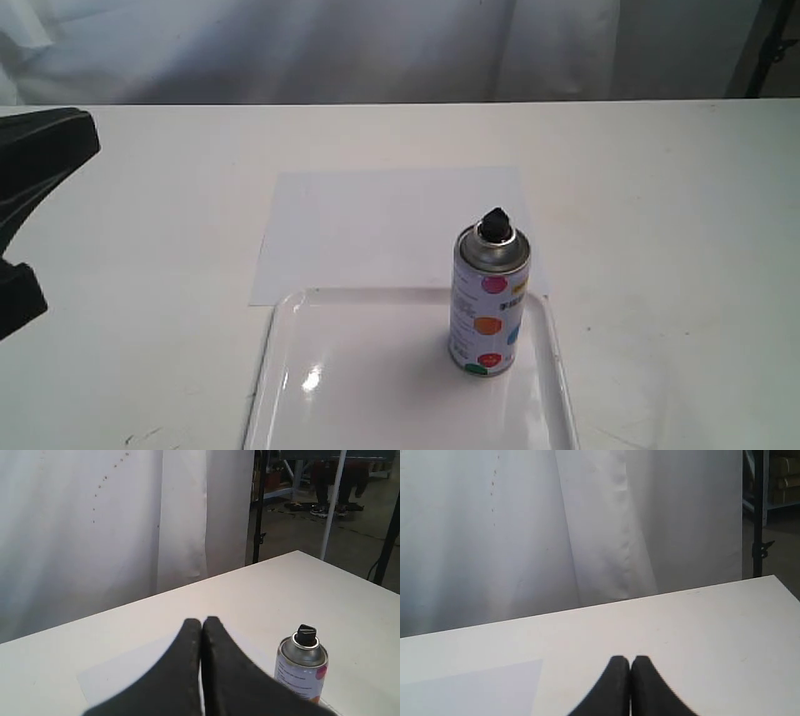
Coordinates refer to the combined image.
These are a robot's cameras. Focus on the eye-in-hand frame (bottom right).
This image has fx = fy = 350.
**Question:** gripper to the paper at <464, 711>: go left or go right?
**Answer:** Left.

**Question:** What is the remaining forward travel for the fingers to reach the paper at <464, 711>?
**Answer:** 29.7cm.

